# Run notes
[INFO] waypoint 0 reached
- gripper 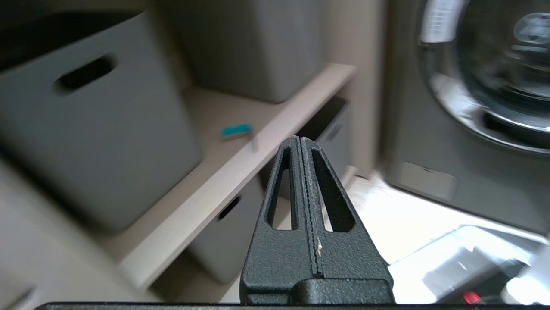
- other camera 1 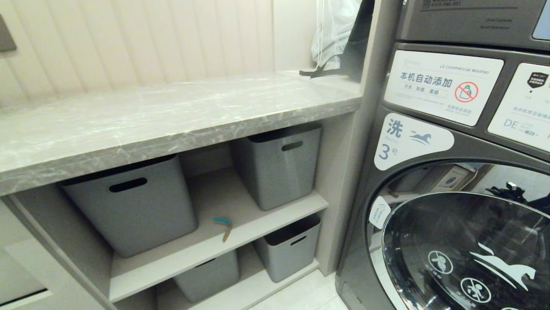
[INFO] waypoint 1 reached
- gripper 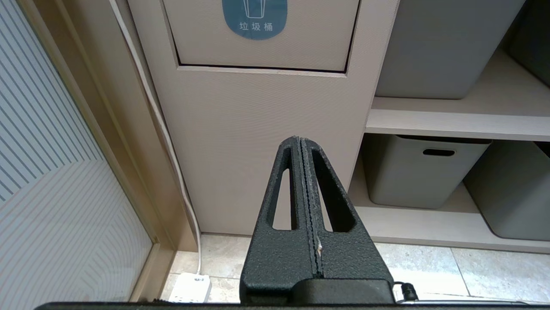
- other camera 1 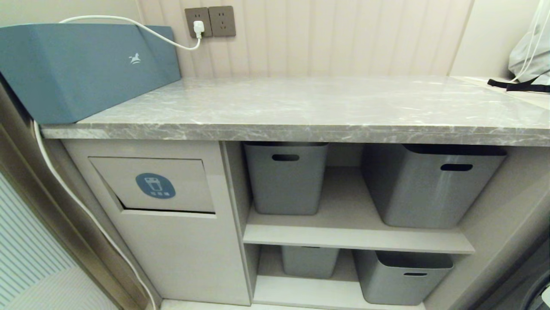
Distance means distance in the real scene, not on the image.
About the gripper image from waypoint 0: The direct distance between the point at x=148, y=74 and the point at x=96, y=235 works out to 12 inches.
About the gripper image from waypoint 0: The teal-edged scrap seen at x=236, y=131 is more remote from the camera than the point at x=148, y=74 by 7 inches.
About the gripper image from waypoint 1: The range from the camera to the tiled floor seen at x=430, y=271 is 31 inches.
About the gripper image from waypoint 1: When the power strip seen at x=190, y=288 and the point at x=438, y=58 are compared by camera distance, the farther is the power strip seen at x=190, y=288.
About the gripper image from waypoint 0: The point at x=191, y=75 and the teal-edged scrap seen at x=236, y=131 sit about 14 inches from each other.
